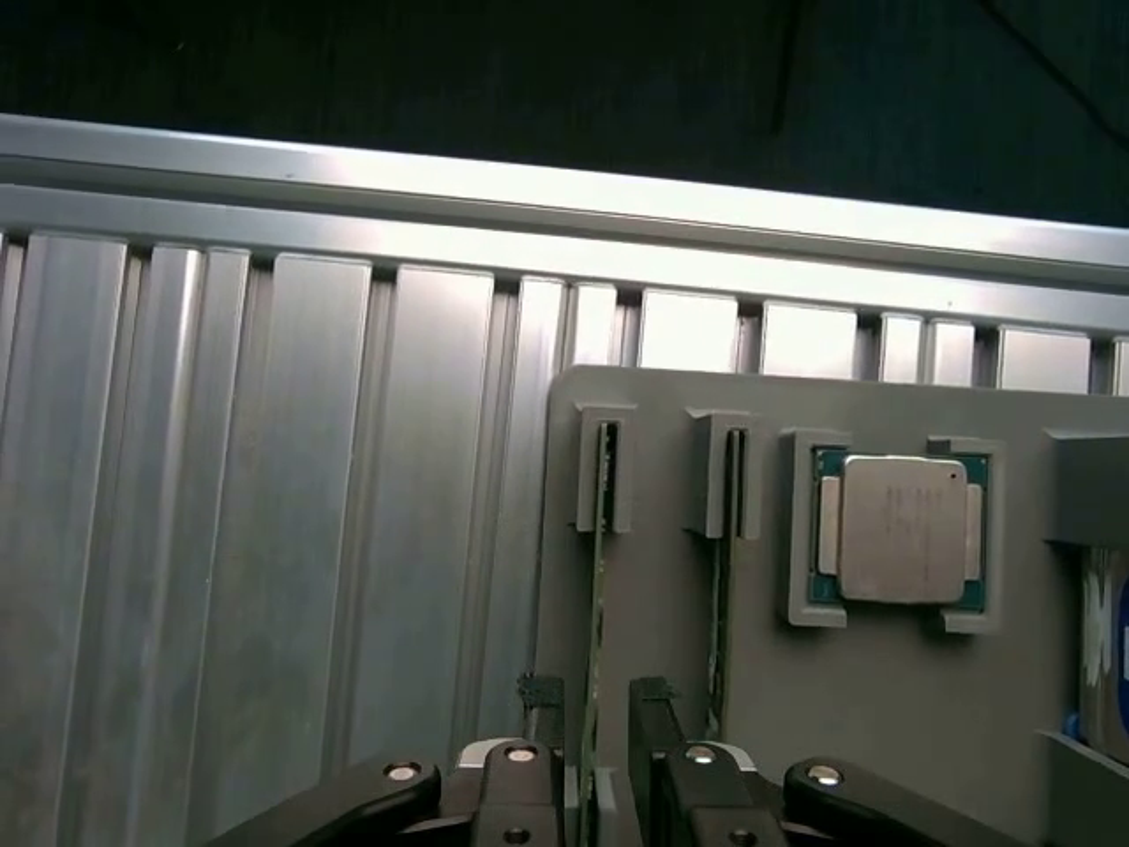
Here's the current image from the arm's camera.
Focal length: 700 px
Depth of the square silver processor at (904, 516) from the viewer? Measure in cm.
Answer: 20.3 cm
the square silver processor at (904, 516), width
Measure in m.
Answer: 0.037 m
